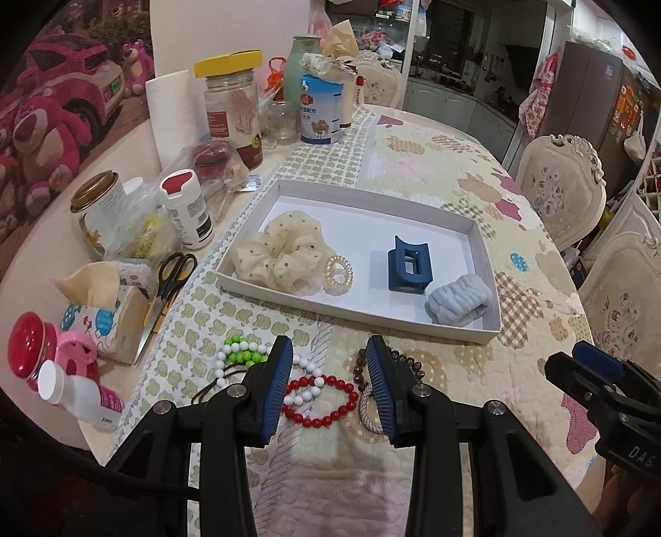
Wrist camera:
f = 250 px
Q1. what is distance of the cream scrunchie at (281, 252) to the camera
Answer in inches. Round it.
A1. 12 inches

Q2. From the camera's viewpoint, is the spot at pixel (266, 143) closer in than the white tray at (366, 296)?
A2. nope

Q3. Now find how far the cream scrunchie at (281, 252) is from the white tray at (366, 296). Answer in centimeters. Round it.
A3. 11 centimeters

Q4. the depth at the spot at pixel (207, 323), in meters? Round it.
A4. 0.26 meters

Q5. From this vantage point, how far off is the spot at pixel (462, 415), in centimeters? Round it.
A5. 7 centimeters

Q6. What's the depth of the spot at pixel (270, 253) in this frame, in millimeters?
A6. 289 millimeters

